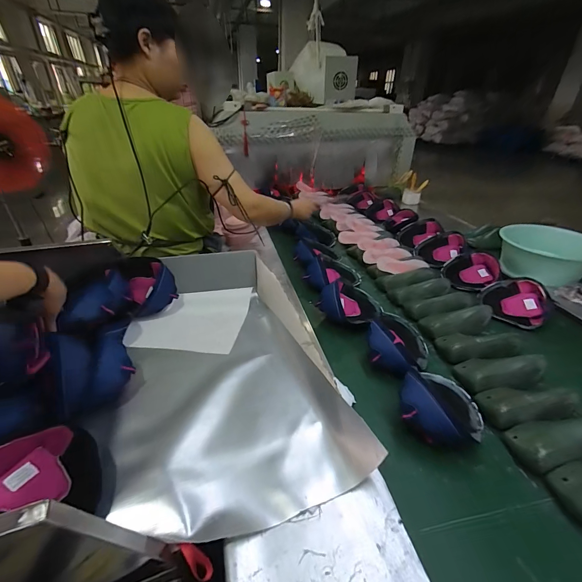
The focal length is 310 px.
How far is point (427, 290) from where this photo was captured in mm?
1013

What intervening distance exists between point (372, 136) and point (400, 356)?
5.476 ft

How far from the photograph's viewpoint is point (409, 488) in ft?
1.74

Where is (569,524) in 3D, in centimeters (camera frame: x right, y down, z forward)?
(44.1, 37.1, 49.5)

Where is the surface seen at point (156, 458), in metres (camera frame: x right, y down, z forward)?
(-0.215, 0.267, 0.500)

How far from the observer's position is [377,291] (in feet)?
3.51

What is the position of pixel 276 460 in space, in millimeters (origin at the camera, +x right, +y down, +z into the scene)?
(-25, 287, 529)

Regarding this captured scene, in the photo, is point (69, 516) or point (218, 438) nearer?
point (69, 516)

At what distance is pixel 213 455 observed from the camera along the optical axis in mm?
526

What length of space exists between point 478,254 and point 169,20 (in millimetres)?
1177

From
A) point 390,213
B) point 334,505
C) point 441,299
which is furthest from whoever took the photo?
point 390,213

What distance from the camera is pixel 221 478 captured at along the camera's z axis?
496 mm

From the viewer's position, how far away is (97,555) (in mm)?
404

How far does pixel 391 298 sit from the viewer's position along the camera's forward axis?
101.9 centimetres

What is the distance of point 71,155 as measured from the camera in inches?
34.52

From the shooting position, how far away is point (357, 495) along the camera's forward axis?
1.604 ft

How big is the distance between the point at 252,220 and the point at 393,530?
0.81m

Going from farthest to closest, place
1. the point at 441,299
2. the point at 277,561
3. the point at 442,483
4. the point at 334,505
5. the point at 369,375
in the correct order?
the point at 441,299, the point at 369,375, the point at 442,483, the point at 334,505, the point at 277,561

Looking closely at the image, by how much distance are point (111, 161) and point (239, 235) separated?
54.5 cm

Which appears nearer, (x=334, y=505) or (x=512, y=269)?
(x=334, y=505)

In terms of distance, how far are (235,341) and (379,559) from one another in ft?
1.65

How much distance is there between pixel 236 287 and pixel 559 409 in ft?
2.67

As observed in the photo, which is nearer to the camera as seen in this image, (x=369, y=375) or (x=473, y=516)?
(x=473, y=516)
